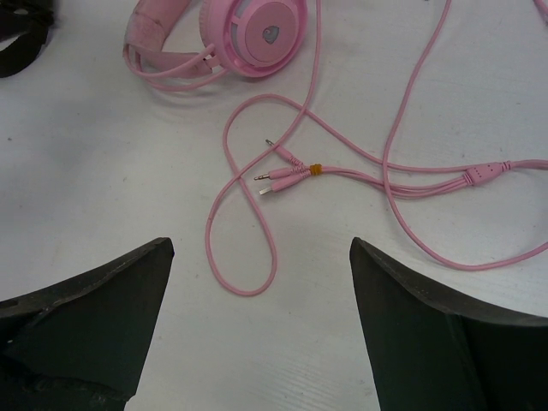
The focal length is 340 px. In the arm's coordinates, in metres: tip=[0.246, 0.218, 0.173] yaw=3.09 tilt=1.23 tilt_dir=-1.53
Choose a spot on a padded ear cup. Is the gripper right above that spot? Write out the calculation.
Padded ear cup: at (204, 34)
Spot straight below the gripper: (312, 286)
Error right in the picture ≈ -0.083 m
Error up in the picture ≈ 0.223 m
Picture right, in the arm's axes = (cos(yaw), sin(yaw)) = (cos(3.09), sin(3.09)) = (-0.999, 0.052)
Picture up, in the arm's axes = (-sin(yaw), cos(yaw)) = (-0.052, -0.999)
Move = error right * picture right + error up * picture up = -0.083 * (-0.999, 0.052) + 0.223 * (-0.052, -0.999) = (0.071, -0.227) m
Goal = tip + move = (0.246, 0.218) + (0.071, -0.227) = (0.317, -0.009) m
Distance to move = sqrt(0.071^2 + (-0.227)^2) = 0.238 m
Lined up (within 0.02 m)? 0.238 >= 0.02, so no
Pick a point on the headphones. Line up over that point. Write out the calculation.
Headphones: at (252, 38)
Spot straight below the gripper: (312, 286)
Error right in the picture ≈ -0.037 m
Error up in the picture ≈ 0.214 m
Picture right, in the arm's axes = (cos(yaw), sin(yaw)) = (cos(3.09), sin(3.09)) = (-0.999, 0.052)
Picture up, in the arm's axes = (-sin(yaw), cos(yaw)) = (-0.052, -0.999)
Move = error right * picture right + error up * picture up = -0.037 * (-0.999, 0.052) + 0.214 * (-0.052, -0.999) = (0.026, -0.216) m
Goal = tip + move = (0.246, 0.218) + (0.026, -0.216) = (0.272, 0.002) m
Distance to move = sqrt(0.026^2 + (-0.216)^2) = 0.218 m
Lined up already (within 0.02 m)? 0.218 >= 0.02, so no
